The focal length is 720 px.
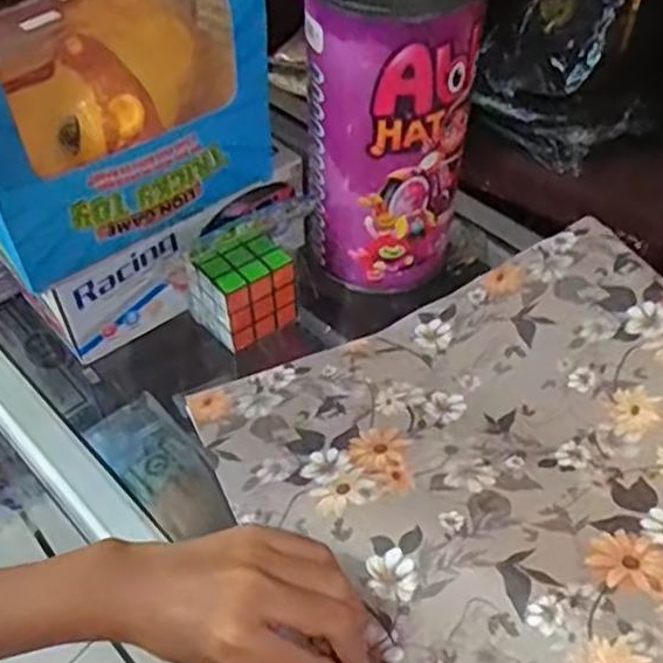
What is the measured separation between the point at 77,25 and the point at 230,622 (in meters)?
0.294

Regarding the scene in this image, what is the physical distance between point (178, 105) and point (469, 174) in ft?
1.554

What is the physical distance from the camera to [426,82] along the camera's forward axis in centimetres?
41.5

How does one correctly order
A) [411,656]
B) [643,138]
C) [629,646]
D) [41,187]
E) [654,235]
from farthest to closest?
[643,138]
[654,235]
[41,187]
[411,656]
[629,646]

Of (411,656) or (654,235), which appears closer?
(411,656)

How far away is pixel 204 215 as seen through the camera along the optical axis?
18.29 inches

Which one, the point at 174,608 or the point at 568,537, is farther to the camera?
the point at 568,537

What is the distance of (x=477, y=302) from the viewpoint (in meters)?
0.486

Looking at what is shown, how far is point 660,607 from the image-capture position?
30.7 centimetres

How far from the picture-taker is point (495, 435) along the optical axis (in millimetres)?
406

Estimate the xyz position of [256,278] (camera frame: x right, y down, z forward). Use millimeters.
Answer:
(-47, -32, 453)

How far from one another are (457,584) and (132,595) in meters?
0.152

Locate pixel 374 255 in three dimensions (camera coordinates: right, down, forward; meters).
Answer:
(0.030, -0.051, 0.498)

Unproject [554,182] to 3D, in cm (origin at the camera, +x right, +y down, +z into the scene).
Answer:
(27.2, -17.9, 89.4)

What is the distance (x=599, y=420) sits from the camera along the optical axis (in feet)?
1.318

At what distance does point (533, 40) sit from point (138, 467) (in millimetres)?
656

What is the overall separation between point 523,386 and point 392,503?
0.394 feet

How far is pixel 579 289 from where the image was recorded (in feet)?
1.533

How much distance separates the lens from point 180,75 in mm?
457

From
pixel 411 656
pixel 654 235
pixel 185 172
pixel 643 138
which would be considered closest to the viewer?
pixel 411 656

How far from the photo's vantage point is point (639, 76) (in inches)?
33.12

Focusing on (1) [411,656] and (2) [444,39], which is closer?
(1) [411,656]

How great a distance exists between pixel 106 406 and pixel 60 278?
235 mm
